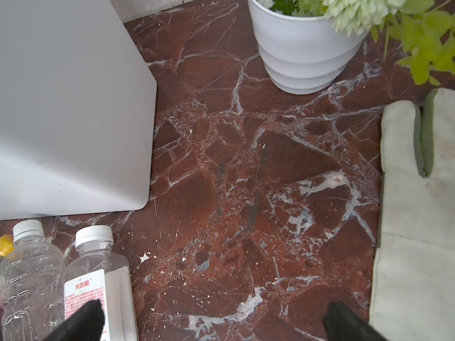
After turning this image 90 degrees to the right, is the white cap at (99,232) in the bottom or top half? top
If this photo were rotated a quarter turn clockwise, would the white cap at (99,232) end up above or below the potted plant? above
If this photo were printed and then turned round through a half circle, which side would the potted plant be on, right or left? left
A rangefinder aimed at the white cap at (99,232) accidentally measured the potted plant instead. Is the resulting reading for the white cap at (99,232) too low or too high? too low
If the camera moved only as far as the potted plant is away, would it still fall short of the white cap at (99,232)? yes
